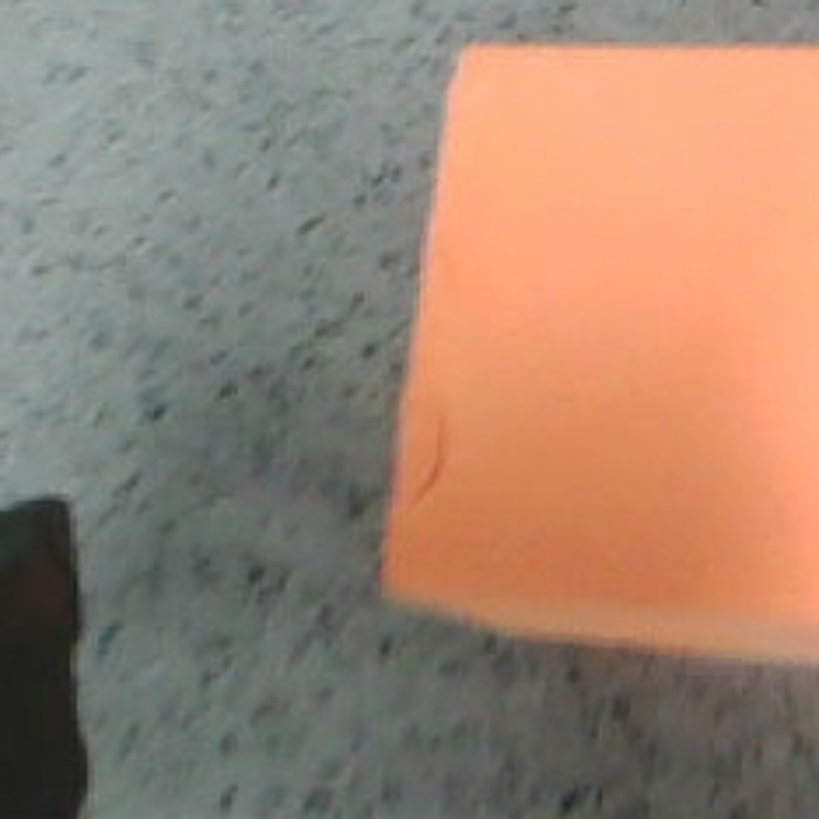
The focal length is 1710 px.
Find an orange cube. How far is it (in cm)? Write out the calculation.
Pixel: (708, 393)
Endpoints: (686, 647), (729, 50)
Size in pixels = √((729 - 686)² + (647 - 50)²) = 599 px
Actual size ≈ 6.2 cm
Distance = focal length × actual size / size in pixels = 1710 × 6.2 / 599 = 17.7 cm
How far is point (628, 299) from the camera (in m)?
0.177
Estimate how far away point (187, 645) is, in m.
0.234
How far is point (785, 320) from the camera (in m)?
0.173
